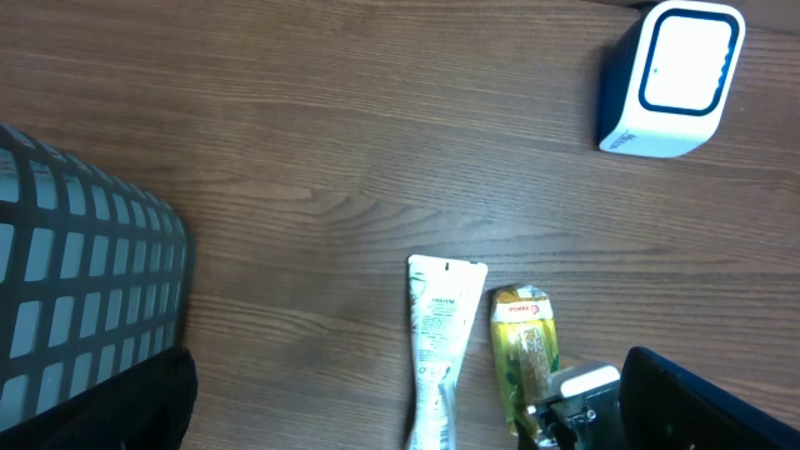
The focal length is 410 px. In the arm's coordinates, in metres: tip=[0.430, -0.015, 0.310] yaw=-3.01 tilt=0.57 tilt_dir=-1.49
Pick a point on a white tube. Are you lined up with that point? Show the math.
White tube: pixel (445, 280)
Where the gripper would land: (389, 294)
Offset right in the picture: about 0.053 m
Offset up in the picture: about 0.015 m
Picture right, in the arm's axes = (cos(yaw), sin(yaw)) = (cos(-3.01), sin(-3.01)) = (-0.991, -0.131)
Picture up, in the arm's axes = (-sin(yaw), cos(yaw)) = (0.131, -0.991)
Move = offset right * picture right + offset up * picture up = 0.053 * (-0.991, -0.131) + 0.015 * (0.131, -0.991) = (-0.051, -0.022) m
New position = tip + move = (0.430, -0.015) + (-0.051, -0.022) = (0.379, -0.037) m
Length of the move = sqrt((-0.051)^2 + (-0.022)^2) = 0.056 m
Lined up (within 0.02 m)? 0.056 >= 0.02, so no
